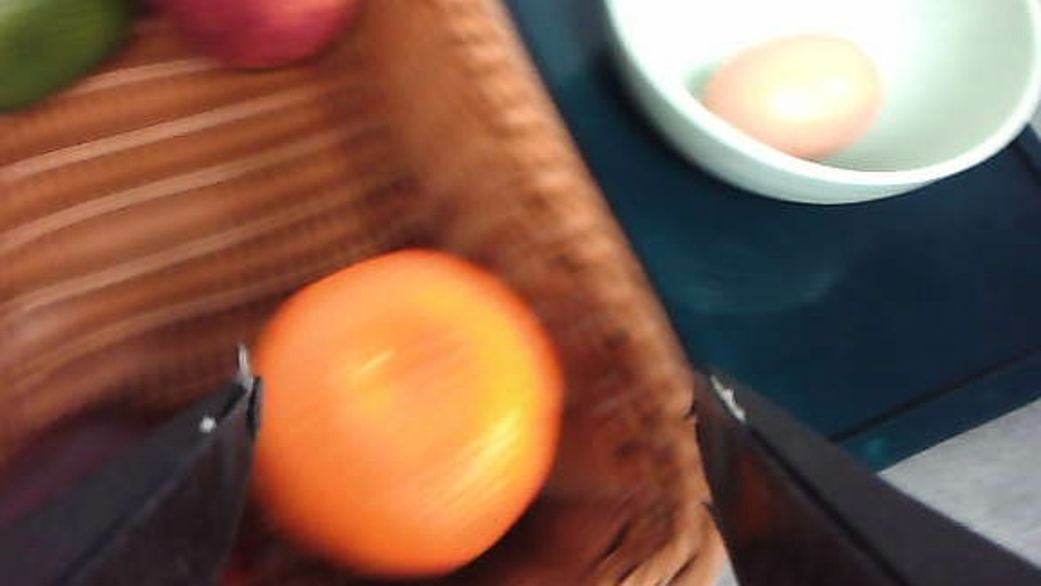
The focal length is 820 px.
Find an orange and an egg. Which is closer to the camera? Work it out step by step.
Orange: at (412, 377), depth ≈ 18.5 cm
Egg: at (801, 93), depth ≈ 28.3 cm
Compare the depths: 18.5 < 28.3
Closer to the camera: orange
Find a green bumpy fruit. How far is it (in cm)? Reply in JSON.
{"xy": [11, 2], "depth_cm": 23.8}
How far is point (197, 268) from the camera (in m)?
0.257
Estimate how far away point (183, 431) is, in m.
0.106
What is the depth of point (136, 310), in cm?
25.0
